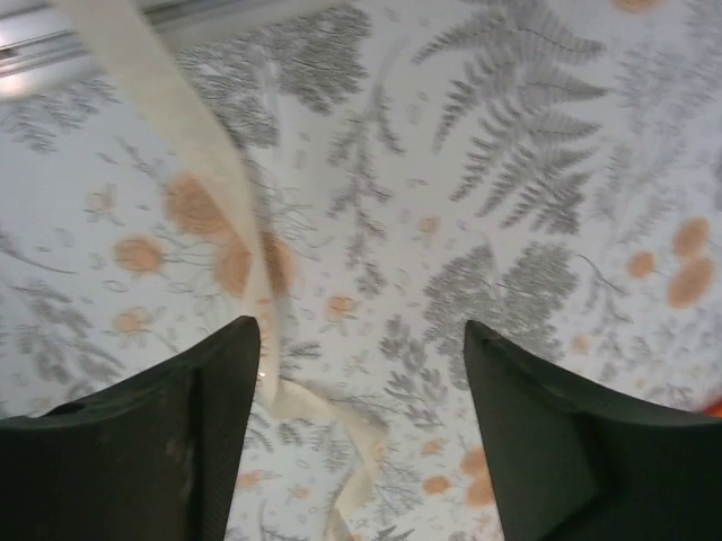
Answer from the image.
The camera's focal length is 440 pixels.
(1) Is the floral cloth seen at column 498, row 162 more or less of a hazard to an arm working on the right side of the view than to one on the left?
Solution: more
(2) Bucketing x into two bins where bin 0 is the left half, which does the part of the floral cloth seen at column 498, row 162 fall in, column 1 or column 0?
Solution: column 1
